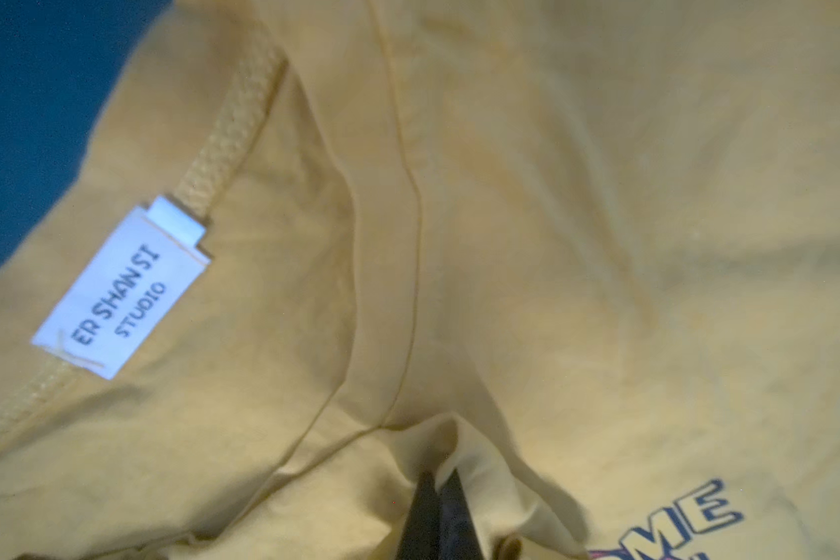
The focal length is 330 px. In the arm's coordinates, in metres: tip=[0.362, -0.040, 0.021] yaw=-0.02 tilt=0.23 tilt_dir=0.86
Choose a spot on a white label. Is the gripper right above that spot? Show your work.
White label: pixel (146, 266)
Spot straight below the gripper: (434, 461)
Error right in the picture ≈ -0.066 m
Error up in the picture ≈ 0.056 m
Picture right, in the arm's axes = (cos(yaw), sin(yaw)) = (cos(-0.02), sin(-0.02)) = (1.000, -0.020)
Picture up, in the arm's axes = (-sin(yaw), cos(yaw)) = (0.020, 1.000)
Move = error right * picture right + error up * picture up = -0.066 * (1.000, -0.020) + 0.056 * (0.020, 1.000) = (-0.065, 0.057) m
Goal = tip + move = (0.362, -0.040) + (-0.065, 0.057) = (0.297, 0.017) m
Distance to move = sqrt((-0.065)^2 + 0.057^2) = 0.086 m
Lined up (within 0.02 m)? 0.086 >= 0.02, so no
